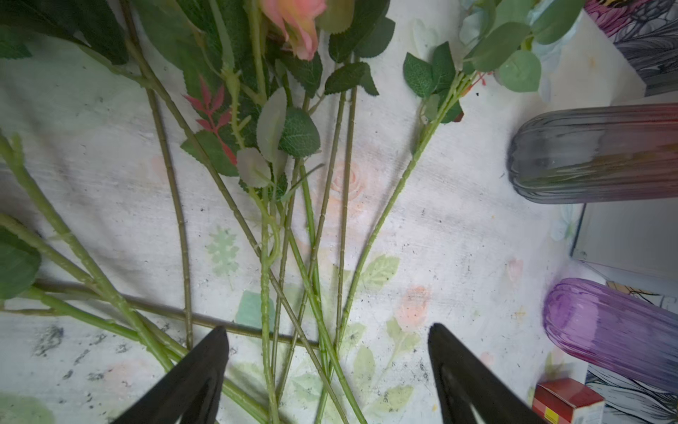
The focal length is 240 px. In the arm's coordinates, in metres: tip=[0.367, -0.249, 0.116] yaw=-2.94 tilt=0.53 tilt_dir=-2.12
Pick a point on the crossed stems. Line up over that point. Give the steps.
Crossed stems: pixel (264, 275)
Where the gripper would land: (284, 262)
Error right in the picture ~ -0.017 m
Error up in the picture ~ -0.001 m
Picture right, in the arm's axes = (cos(yaw), sin(yaw)) = (cos(-2.94), sin(-2.94)) = (-0.980, -0.200)
Picture up, in the arm's axes = (-sin(yaw), cos(yaw)) = (0.200, -0.980)
Move = error right * picture right + error up * picture up = -0.017 * (-0.980, -0.200) + (-0.001) * (0.200, -0.980) = (0.016, 0.004) m
New position = tip + move = (0.367, -0.249) + (0.016, 0.004) = (0.383, -0.245) m
Length of the move = sqrt(0.016**2 + 0.004**2) = 0.016 m
Lined up before moving (within 0.02 m)? 0.016 < 0.02, so yes
